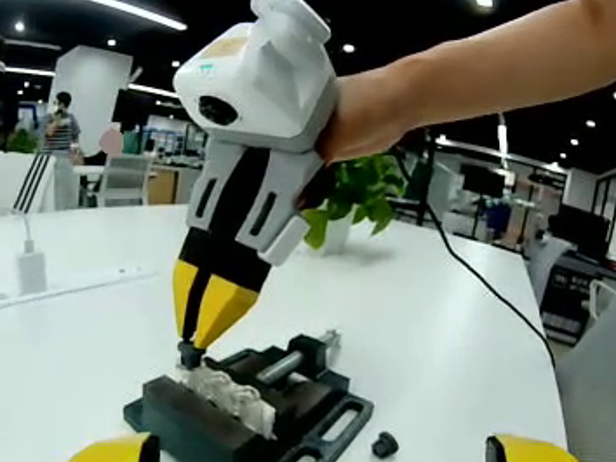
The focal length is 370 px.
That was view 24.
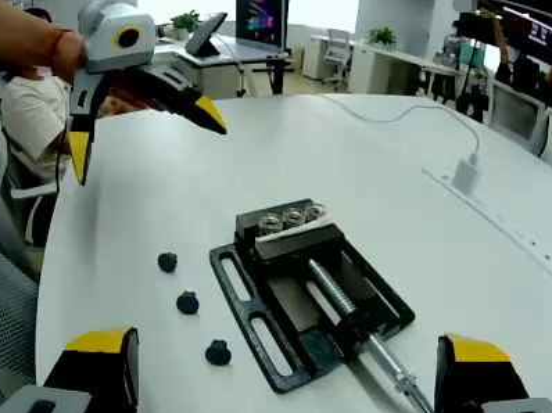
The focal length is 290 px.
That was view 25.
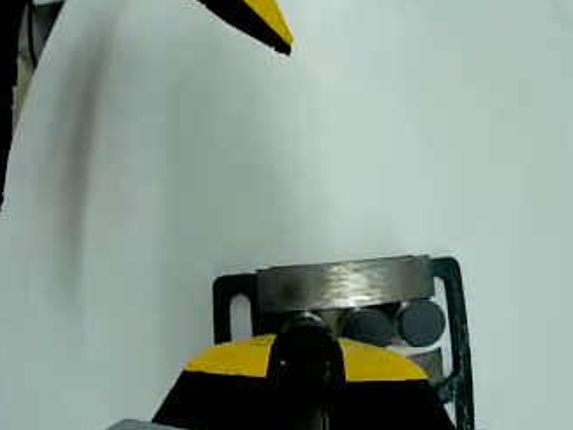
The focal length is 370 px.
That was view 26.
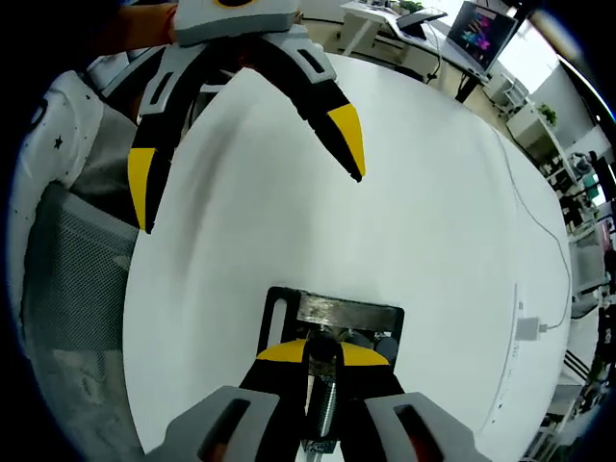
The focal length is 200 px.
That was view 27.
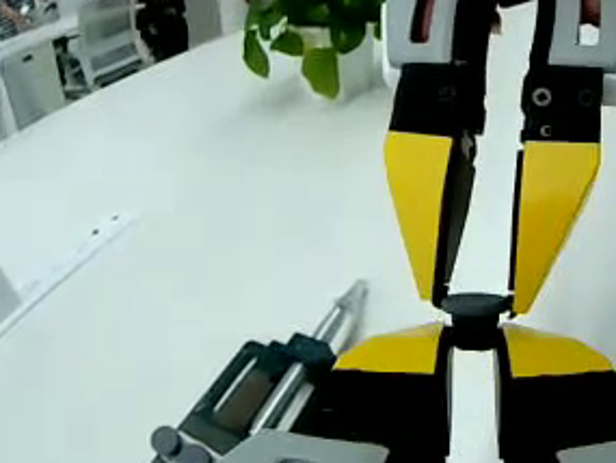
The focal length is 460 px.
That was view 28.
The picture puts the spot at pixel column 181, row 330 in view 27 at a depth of 164 millimeters.
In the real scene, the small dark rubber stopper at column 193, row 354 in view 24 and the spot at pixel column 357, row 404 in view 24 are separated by 146 millimeters, point to point.
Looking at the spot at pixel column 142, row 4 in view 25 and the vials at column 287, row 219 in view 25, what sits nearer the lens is the vials at column 287, row 219 in view 25.
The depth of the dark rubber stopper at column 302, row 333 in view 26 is 129 millimeters.
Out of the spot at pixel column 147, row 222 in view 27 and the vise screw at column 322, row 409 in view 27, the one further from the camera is the vise screw at column 322, row 409 in view 27.
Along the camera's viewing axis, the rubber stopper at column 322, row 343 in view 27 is 118 millimeters out.
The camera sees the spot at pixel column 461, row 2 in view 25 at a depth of 3161 millimeters.
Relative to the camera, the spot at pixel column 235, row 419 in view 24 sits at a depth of 182 millimeters.
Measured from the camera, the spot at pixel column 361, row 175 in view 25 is 430 millimeters away.
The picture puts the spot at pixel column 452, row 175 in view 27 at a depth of 250 millimeters.
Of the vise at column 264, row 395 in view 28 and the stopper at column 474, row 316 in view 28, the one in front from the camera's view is the stopper.
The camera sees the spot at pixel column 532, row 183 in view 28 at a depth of 105 millimeters.
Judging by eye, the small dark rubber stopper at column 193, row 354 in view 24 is 205 millimeters from the camera.
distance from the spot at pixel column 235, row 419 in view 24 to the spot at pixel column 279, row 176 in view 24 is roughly 137 millimeters
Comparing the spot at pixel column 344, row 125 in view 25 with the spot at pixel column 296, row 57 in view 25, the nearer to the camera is the spot at pixel column 344, row 125 in view 25.
